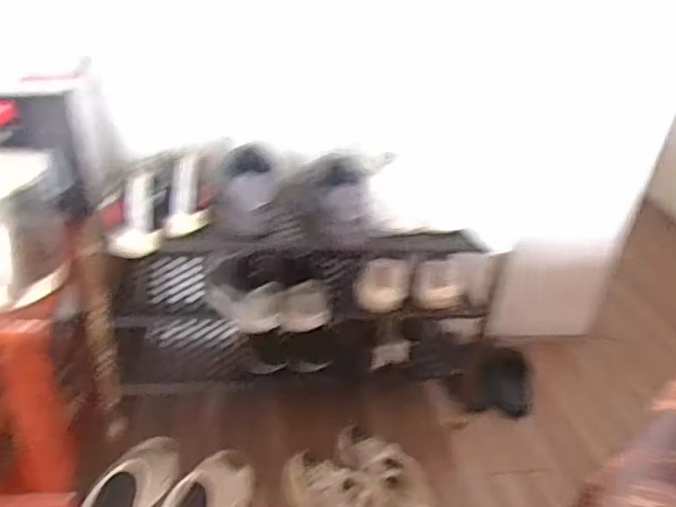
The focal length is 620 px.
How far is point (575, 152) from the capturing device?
5.185 ft

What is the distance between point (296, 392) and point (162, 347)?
1.010 ft

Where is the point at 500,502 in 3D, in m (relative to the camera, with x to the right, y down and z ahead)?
(0.334, 0.513, 1.265)

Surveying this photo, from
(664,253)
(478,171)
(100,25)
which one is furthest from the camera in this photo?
(664,253)

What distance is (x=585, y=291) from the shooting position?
167.3 centimetres

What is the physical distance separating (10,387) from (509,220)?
1216 millimetres

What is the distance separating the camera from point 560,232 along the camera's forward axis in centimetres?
164.1

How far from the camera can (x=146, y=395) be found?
1.251m

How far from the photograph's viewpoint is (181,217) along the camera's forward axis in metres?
1.073

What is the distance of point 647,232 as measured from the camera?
2001mm

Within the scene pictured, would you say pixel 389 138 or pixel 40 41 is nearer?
pixel 40 41

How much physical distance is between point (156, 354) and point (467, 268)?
0.683m

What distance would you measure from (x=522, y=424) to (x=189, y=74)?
1.067 meters

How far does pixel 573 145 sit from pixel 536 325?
19.45 inches

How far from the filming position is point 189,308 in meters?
1.225

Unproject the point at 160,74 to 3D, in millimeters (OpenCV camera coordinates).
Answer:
(-387, -390, 1337)

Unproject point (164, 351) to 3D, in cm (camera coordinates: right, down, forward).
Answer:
(-37.9, 21.4, 133.9)

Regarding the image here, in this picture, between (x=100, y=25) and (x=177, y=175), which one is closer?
(x=177, y=175)

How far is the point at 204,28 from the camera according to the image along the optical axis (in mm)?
1395

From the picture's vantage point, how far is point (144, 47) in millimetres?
1309

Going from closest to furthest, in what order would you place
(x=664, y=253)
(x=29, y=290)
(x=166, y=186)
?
1. (x=29, y=290)
2. (x=166, y=186)
3. (x=664, y=253)

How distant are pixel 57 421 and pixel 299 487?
46.0 centimetres

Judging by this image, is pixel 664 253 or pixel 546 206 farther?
pixel 664 253
